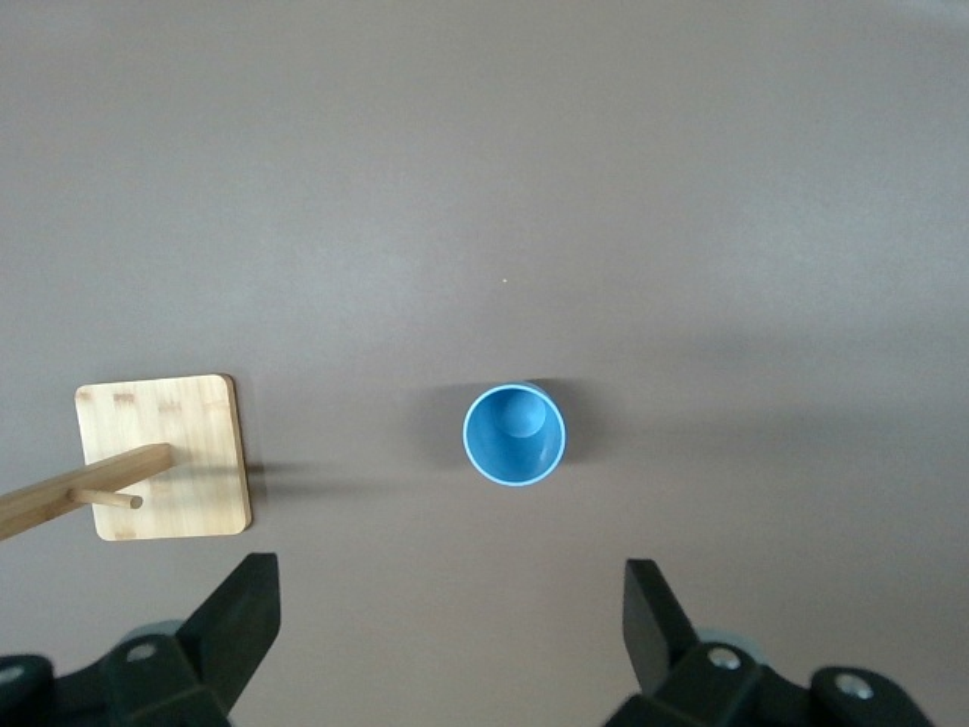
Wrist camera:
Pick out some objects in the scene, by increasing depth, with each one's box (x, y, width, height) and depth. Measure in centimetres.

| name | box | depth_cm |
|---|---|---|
| blue cup | [463, 383, 103, 103] | 55.5 |
| wooden mug holder | [0, 374, 251, 167] | 56.5 |

